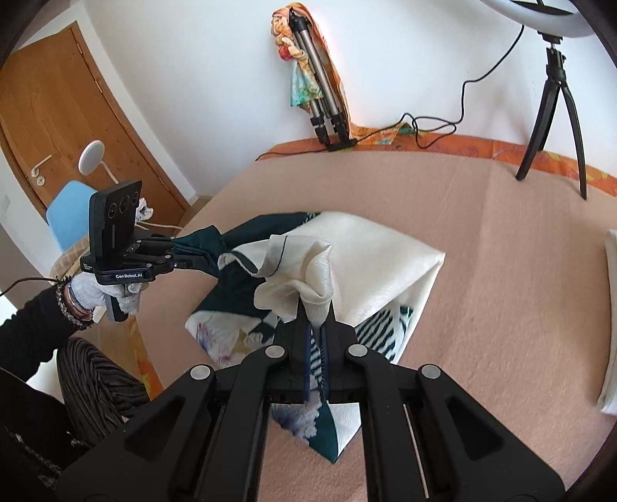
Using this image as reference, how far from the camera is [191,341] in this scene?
1.035 ft

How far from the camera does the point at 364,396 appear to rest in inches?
2.53

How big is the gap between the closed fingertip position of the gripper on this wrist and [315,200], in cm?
31.8

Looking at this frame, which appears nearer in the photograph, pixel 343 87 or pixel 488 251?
pixel 488 251

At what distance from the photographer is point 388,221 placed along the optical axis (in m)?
0.32

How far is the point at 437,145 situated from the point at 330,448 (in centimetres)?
48.9

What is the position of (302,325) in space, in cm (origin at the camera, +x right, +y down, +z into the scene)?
(-0.2, 3.2, 9.5)

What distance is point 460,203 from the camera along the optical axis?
28.2cm

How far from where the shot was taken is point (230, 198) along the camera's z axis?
0.59m

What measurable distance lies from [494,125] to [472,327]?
0.33m

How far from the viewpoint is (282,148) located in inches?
25.42

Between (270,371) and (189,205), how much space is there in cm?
185.6

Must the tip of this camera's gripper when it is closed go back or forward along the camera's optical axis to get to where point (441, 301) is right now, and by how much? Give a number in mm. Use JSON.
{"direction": "forward", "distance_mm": 87}

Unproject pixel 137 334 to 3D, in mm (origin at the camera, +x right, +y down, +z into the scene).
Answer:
(-355, 185, 381)

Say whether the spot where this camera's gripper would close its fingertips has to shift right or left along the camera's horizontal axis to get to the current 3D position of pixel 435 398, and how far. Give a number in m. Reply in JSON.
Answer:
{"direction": "right", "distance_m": 0.036}

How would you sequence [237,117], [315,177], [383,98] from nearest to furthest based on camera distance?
[383,98] → [315,177] → [237,117]

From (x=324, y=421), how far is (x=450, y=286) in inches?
7.32

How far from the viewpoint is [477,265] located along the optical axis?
0.719 feet

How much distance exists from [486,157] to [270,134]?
21.64 inches

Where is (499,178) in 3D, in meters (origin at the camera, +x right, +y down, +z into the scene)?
(0.297, -0.105, 0.273)

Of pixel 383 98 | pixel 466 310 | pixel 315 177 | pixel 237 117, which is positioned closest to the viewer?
pixel 466 310

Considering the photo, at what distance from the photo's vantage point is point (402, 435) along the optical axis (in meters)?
0.04

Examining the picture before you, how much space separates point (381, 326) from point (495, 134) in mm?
374

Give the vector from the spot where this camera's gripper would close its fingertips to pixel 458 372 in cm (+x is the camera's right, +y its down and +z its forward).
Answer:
(13.5, 7.8, 3.5)

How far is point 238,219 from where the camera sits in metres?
0.50

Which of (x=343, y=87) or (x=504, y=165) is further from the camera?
(x=343, y=87)

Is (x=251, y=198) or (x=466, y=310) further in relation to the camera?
(x=251, y=198)
